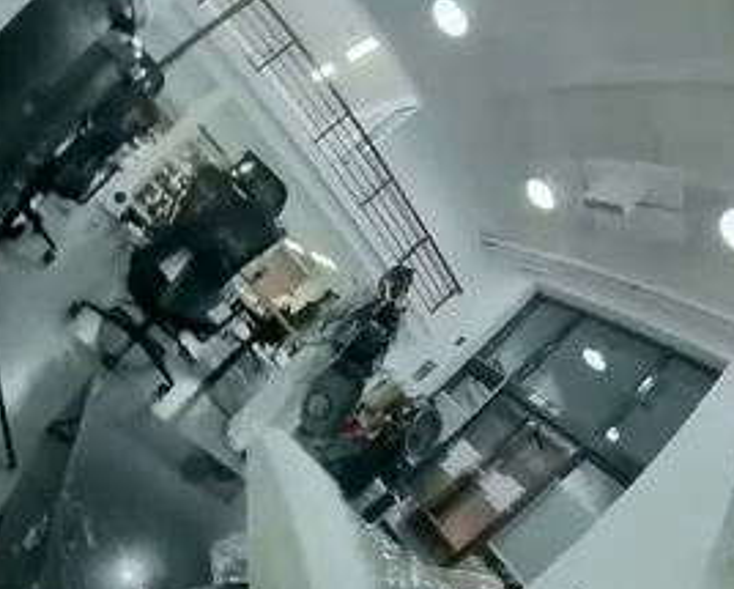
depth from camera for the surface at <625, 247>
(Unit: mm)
It's 5713 mm away.
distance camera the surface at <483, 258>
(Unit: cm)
Somewhere near 786.7 cm.
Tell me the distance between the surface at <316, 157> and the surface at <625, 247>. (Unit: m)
About 4.508 m apart.
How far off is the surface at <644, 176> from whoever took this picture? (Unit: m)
4.778 m from the camera.
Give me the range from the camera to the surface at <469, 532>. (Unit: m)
The surface at <469, 532> sits about 4.630 m away.
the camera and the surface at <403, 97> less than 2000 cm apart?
Yep.
